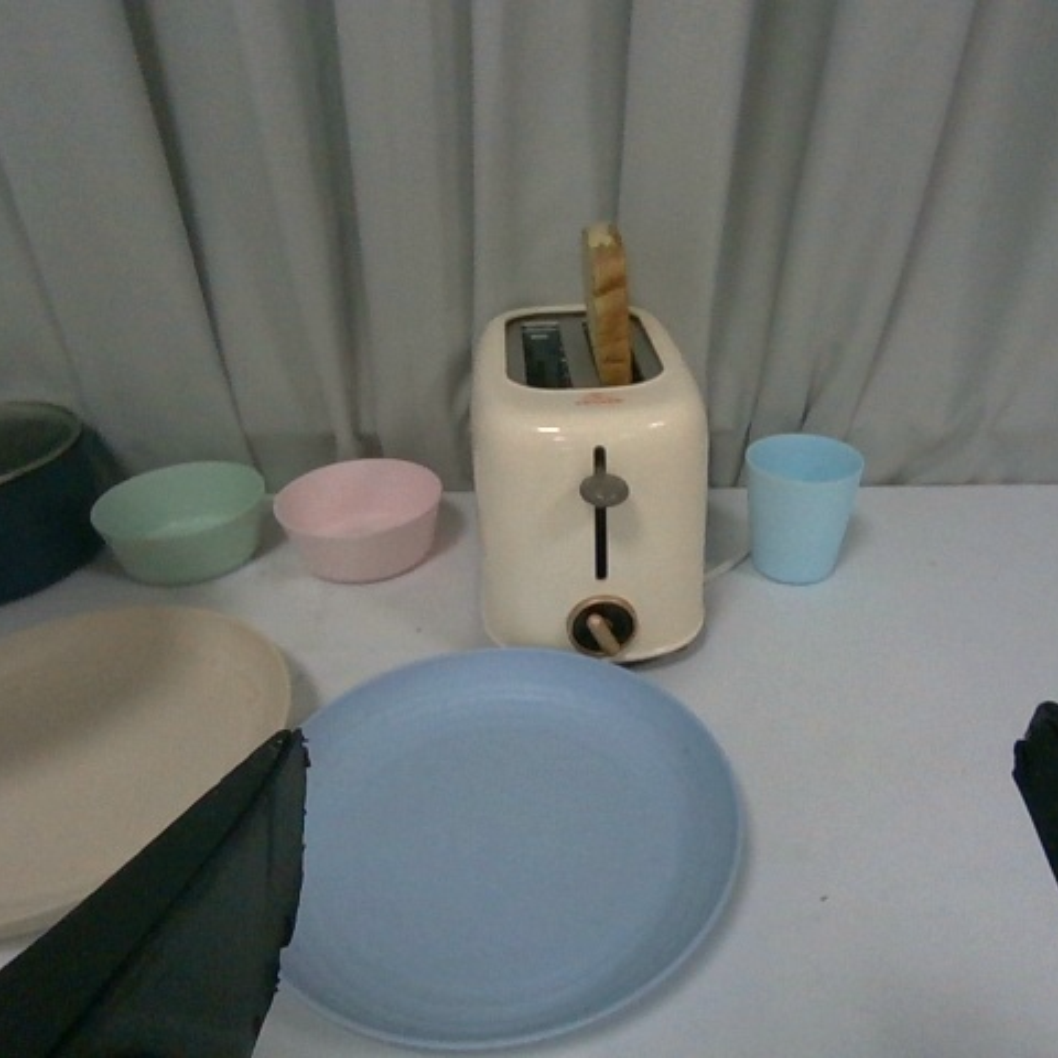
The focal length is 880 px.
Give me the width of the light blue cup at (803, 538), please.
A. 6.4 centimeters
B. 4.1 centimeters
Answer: A
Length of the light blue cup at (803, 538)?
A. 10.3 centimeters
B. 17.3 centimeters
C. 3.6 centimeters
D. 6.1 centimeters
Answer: A
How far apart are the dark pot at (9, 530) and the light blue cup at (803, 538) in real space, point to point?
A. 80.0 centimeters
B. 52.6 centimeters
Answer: B
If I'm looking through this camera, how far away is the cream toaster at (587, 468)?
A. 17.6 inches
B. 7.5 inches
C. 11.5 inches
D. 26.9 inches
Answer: A
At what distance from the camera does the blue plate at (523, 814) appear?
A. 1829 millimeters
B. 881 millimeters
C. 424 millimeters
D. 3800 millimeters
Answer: C
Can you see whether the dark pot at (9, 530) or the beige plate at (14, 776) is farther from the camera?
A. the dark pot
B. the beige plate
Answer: A
